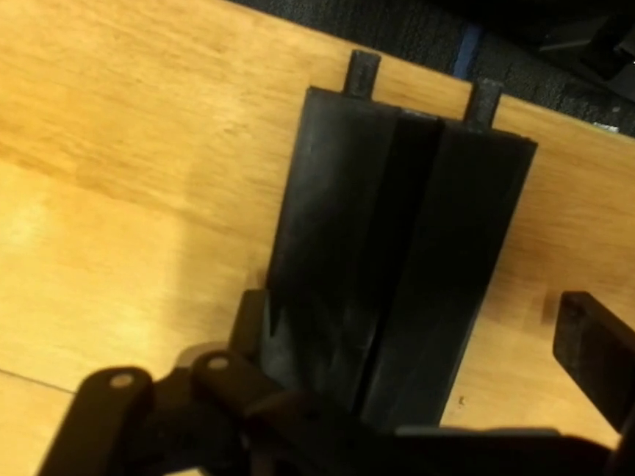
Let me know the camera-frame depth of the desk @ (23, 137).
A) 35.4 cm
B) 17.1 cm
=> B)
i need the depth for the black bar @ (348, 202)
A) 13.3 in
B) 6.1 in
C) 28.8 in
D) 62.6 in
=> B)
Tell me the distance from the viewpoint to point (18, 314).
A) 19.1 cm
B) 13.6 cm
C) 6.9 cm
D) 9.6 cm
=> A)
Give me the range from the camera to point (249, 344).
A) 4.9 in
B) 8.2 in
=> A)
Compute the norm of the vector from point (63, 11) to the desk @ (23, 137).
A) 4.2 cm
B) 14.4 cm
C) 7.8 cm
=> A)
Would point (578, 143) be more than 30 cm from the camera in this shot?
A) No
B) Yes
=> A)
